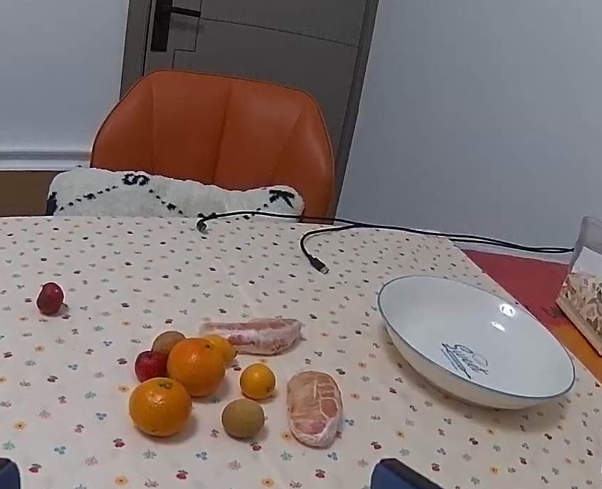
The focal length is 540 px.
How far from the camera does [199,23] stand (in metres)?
1.689

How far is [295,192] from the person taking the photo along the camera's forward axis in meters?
0.998

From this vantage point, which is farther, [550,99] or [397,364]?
[550,99]

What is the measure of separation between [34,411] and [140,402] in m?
0.075

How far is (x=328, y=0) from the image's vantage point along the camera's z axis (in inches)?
71.62

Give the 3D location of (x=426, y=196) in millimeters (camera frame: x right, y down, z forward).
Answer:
(395, -157, 1634)

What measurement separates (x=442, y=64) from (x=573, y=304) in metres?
1.099

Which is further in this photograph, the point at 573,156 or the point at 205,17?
the point at 205,17

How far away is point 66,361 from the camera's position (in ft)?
1.177

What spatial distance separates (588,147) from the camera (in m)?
1.083

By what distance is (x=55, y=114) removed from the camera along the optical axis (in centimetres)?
162.8

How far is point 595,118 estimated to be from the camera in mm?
1059

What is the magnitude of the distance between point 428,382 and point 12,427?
0.331 metres

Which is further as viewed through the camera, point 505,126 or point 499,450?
point 505,126

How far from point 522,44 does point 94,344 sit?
4.289 ft

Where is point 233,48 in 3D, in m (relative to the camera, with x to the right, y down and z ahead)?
(-0.208, -0.692, 1.769)

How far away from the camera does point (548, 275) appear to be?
2.713ft
